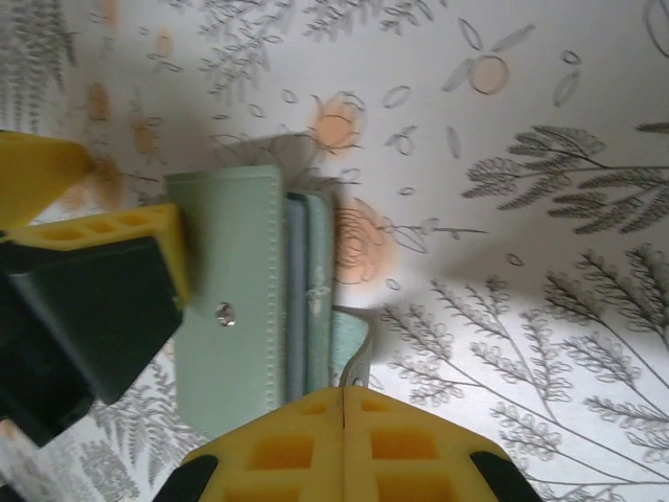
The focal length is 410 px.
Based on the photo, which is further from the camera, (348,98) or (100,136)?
(100,136)

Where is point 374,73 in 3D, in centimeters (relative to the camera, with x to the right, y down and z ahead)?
(1.1, -5.2, 12.0)

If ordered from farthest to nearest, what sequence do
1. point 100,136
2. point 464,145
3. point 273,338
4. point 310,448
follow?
point 100,136 > point 273,338 > point 464,145 > point 310,448

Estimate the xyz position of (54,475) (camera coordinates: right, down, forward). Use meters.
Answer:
(-0.236, 0.188, 0.338)

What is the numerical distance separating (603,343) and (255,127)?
12.8 cm

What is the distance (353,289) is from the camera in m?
0.139

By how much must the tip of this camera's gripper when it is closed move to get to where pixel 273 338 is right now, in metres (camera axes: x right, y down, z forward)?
(-0.022, -0.007, 0.041)

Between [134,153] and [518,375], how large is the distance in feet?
0.606

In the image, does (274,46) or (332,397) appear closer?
(332,397)

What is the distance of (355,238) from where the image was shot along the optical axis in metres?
0.135

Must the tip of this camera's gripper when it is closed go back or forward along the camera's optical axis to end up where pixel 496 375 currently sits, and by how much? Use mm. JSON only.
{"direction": "forward", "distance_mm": 25}

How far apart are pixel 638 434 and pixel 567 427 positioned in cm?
1.6

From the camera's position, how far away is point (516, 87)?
101 mm

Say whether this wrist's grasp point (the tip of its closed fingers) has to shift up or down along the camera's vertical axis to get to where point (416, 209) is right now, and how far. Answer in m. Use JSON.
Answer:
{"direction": "up", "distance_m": 0.048}

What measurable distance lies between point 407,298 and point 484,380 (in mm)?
33

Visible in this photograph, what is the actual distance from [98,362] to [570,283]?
0.446 feet

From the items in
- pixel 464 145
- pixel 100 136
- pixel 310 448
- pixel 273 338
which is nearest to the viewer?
pixel 310 448

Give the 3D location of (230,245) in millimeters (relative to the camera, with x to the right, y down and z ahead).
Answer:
(-37, -2, 142)

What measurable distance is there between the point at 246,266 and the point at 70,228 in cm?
5.3

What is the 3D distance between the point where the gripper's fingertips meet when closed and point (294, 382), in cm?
5.4

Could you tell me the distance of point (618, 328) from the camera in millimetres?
99

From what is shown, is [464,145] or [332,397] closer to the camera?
[332,397]

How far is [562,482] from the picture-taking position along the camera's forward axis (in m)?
0.114

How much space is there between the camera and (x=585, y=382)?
0.347 feet

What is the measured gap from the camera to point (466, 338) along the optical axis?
0.397ft

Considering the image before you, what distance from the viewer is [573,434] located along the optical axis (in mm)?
110

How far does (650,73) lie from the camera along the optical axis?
3.43 inches
